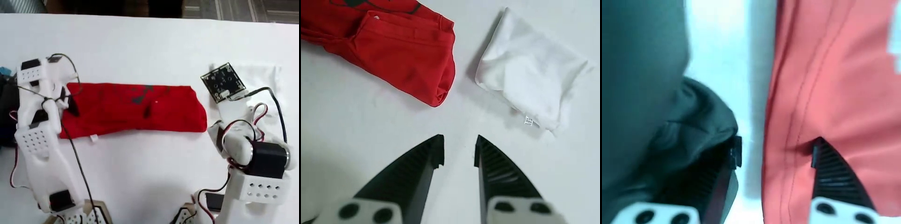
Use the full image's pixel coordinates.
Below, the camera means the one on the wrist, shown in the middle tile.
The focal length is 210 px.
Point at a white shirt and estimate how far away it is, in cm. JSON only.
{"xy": [532, 70], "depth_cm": 31.9}
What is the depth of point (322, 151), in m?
0.250
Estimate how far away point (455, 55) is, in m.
0.305
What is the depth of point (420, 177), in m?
0.095
